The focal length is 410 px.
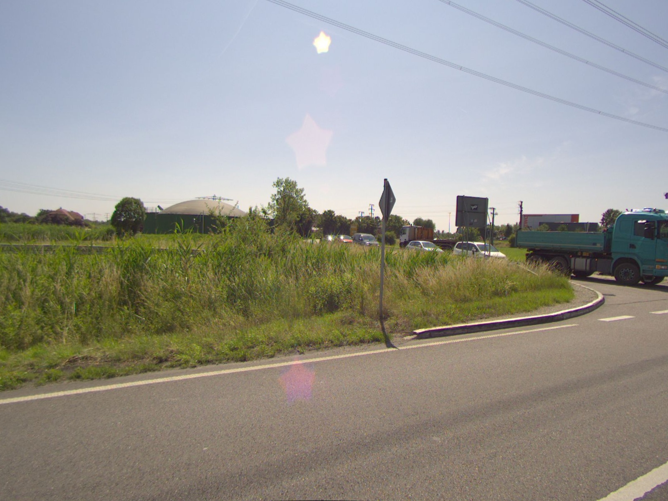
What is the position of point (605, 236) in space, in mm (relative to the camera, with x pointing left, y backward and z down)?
(-13594, -21116, -642)

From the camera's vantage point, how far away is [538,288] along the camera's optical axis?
43.4ft

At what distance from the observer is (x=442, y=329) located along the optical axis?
25.3 feet

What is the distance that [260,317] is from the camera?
806 centimetres

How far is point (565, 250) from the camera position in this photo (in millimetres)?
22854

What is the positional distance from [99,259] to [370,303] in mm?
5364

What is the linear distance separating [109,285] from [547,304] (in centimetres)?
1039

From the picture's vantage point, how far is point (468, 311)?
8.75 meters

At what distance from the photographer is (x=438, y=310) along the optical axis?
28.0ft

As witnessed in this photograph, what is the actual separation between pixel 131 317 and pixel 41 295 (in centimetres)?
158

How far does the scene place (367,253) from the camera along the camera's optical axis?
39.4 ft

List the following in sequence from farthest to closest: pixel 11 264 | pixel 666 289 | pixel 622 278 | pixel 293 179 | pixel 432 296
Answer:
pixel 293 179
pixel 622 278
pixel 666 289
pixel 432 296
pixel 11 264

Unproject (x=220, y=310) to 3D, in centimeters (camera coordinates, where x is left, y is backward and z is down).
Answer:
(224, -802, 114)

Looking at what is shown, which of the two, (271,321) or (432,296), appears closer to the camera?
(271,321)

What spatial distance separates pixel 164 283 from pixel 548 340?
7.22 metres

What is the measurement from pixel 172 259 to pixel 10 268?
9.07ft

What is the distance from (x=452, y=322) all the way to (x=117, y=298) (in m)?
6.37

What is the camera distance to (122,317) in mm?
6828

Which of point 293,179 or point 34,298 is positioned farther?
point 293,179

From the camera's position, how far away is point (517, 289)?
1287cm

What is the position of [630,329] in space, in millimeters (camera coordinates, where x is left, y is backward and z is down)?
(-5887, -8367, 1512)

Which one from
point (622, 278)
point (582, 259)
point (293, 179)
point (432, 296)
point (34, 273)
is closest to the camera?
point (34, 273)

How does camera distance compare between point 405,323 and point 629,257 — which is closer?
point 405,323
